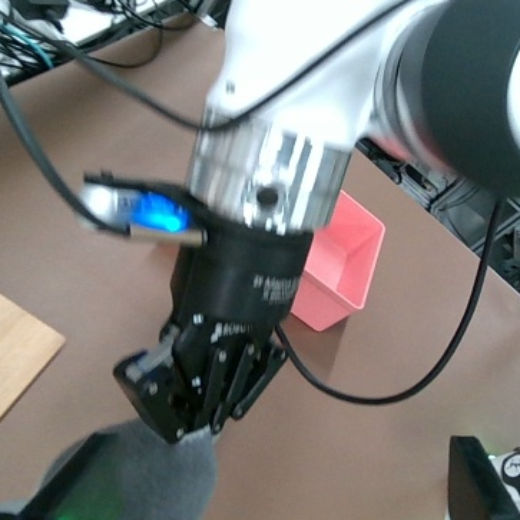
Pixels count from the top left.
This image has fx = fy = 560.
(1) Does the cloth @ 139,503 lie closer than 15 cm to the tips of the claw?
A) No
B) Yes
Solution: A)
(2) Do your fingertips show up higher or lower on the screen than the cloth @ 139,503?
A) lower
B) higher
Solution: B)
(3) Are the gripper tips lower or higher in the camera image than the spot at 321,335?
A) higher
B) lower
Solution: B)
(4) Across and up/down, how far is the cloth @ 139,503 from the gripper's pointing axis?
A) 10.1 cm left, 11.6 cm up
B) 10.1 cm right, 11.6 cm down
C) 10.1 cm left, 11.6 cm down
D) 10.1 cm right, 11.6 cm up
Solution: C)
